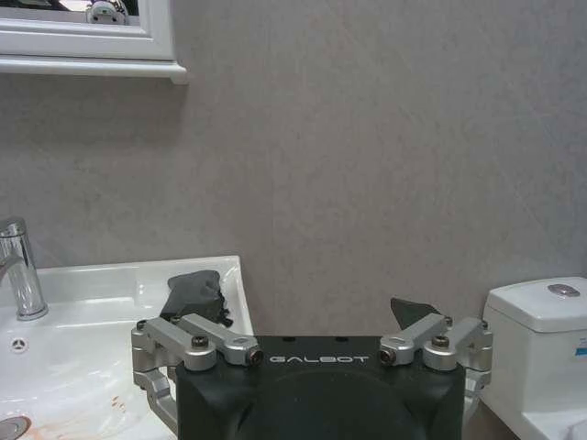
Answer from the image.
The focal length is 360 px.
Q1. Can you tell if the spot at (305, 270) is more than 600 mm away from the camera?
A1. yes

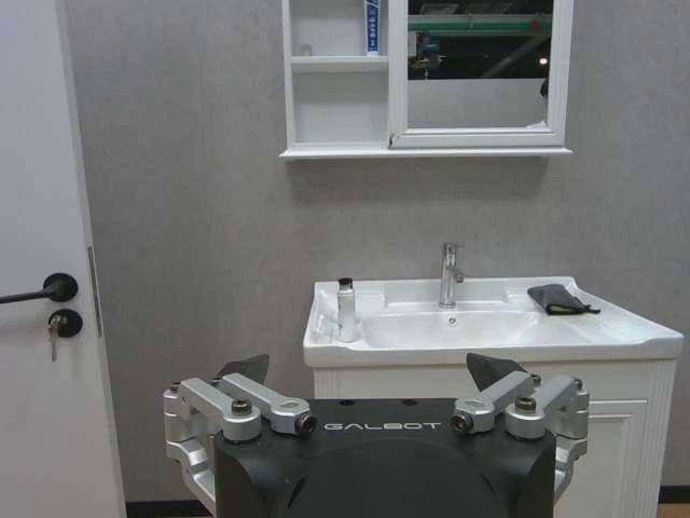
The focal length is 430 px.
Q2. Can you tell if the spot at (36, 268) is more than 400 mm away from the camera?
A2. yes

